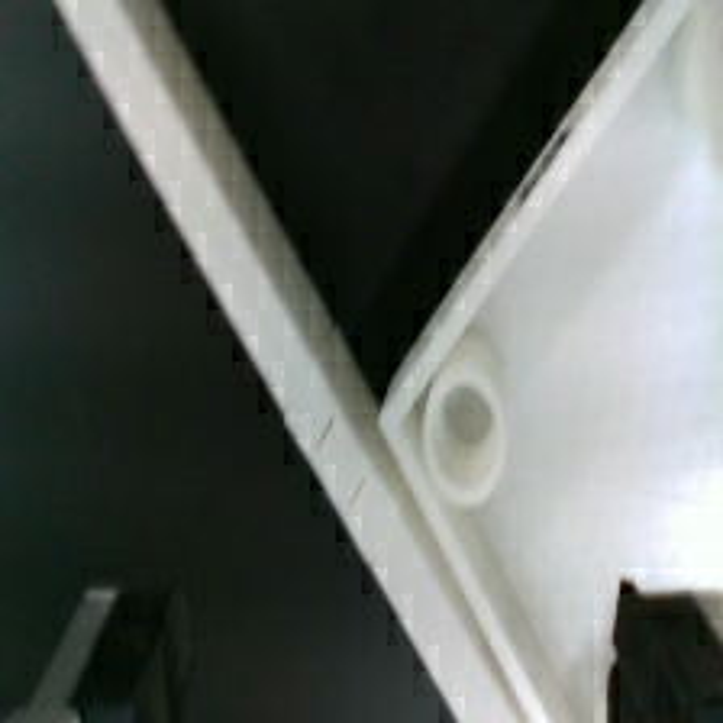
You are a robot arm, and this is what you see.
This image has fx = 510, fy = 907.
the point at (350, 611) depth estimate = 11 inches
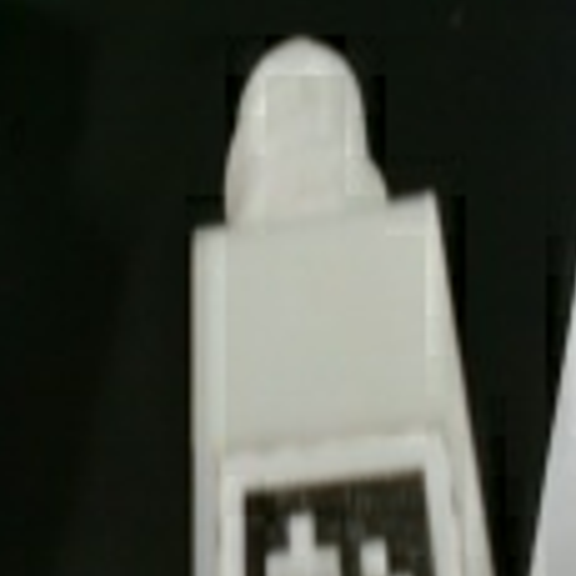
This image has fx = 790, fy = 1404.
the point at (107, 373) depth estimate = 5 inches
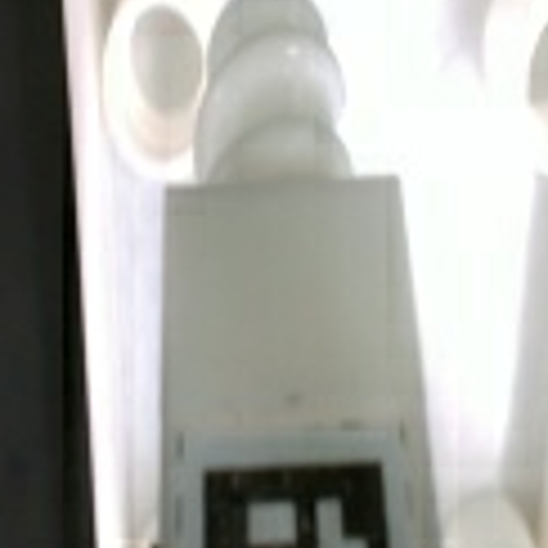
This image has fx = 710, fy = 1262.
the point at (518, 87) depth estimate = 8 inches
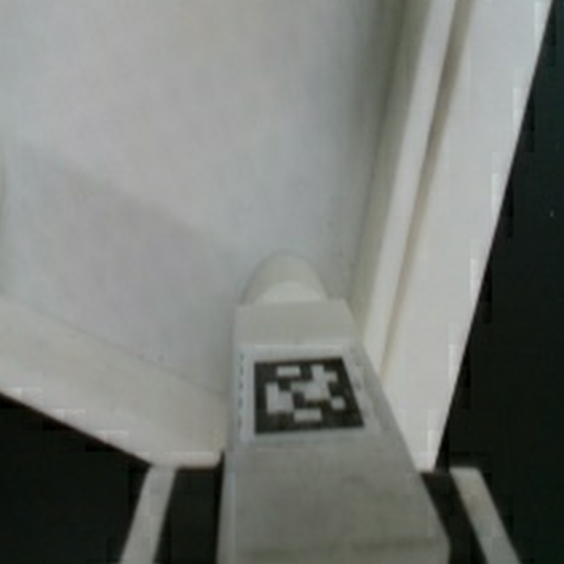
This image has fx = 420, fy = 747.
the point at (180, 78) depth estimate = 5 inches
